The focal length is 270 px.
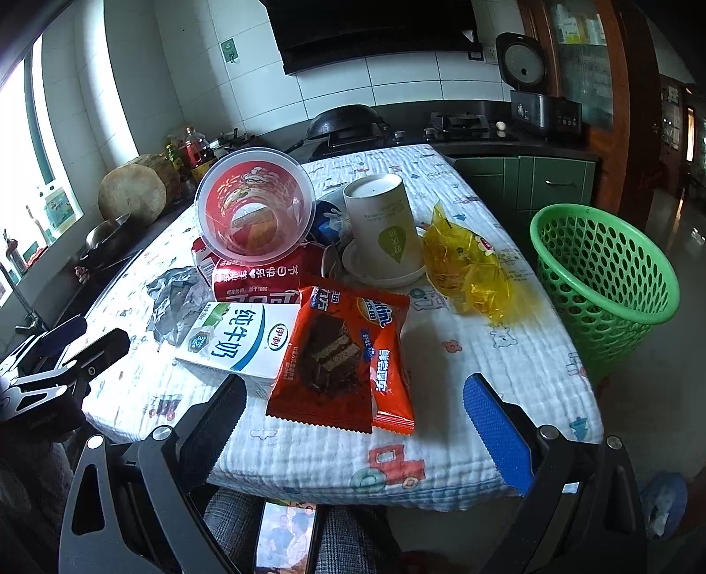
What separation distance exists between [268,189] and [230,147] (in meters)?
1.02

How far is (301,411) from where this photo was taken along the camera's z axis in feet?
0.46

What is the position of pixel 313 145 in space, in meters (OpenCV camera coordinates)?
(-0.169, -0.681, 1.043)

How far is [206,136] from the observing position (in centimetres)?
109.5

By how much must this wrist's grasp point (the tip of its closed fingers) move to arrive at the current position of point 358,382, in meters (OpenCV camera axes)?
(0.003, 0.012, 0.028)

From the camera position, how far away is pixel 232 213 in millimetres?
181

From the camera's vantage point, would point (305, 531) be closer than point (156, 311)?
Yes

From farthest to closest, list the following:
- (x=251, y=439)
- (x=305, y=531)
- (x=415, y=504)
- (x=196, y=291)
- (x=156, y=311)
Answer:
(x=196, y=291) > (x=156, y=311) > (x=305, y=531) > (x=251, y=439) > (x=415, y=504)

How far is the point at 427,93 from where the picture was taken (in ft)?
3.15

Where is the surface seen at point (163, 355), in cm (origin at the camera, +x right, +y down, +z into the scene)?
(-21.5, 6.2, 25.2)

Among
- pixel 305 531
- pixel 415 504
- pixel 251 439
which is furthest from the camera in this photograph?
pixel 305 531

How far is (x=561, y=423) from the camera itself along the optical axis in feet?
0.40

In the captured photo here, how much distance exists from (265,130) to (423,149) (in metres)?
0.91

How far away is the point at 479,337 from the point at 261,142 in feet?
4.47

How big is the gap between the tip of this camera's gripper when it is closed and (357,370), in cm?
3.2

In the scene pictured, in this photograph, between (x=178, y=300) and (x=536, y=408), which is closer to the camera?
(x=536, y=408)

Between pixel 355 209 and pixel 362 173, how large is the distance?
14.55 inches

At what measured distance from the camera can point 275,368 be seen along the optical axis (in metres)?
0.16

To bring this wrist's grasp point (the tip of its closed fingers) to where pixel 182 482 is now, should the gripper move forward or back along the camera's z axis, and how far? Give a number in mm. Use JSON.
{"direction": "back", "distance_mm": 77}

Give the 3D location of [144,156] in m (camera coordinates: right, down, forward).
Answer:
(-0.794, -0.555, 0.701)

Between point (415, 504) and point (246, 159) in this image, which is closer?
point (415, 504)

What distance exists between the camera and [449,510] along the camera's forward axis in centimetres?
13.0

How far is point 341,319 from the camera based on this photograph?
0.568 ft

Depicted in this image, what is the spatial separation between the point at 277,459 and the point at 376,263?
17.7 centimetres

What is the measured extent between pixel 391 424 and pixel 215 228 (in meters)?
0.18

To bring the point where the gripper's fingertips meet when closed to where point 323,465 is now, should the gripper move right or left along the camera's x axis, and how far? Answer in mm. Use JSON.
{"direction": "left", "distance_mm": 19}

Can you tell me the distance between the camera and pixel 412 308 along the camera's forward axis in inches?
8.90
